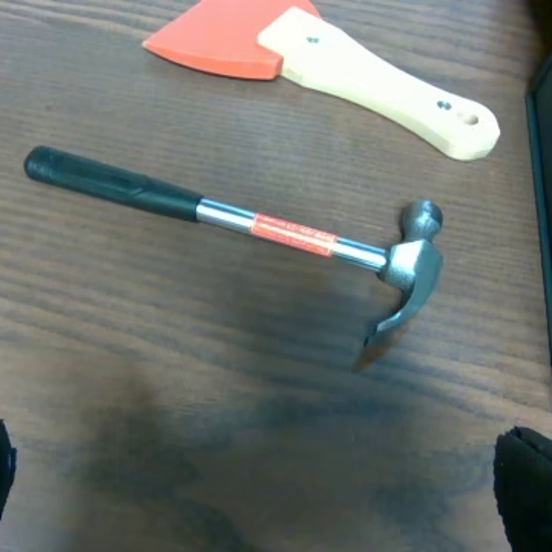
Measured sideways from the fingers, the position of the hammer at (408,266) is 60 mm right.
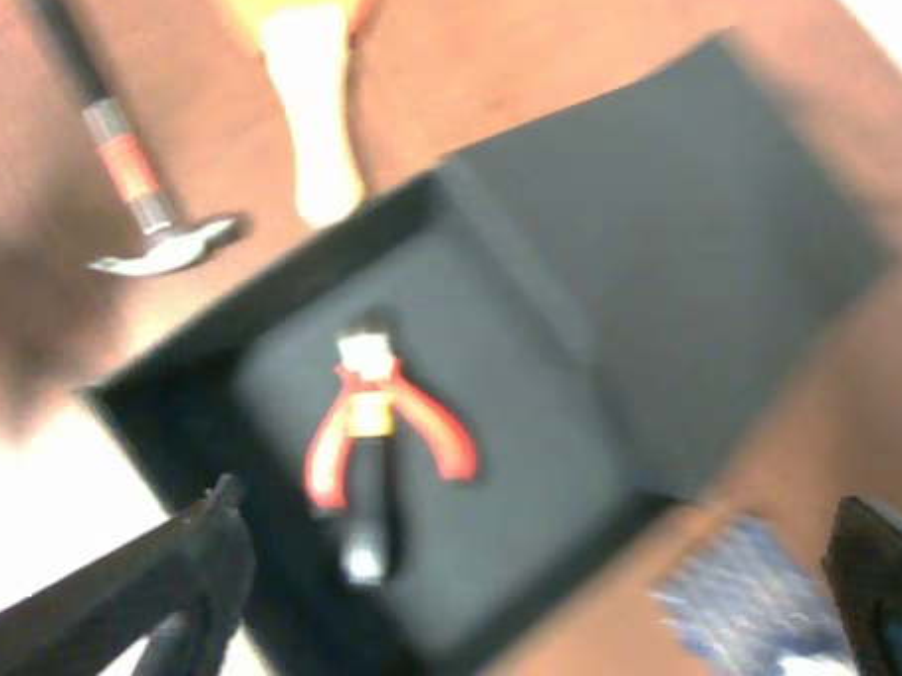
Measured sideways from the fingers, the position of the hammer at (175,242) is 198 mm left.
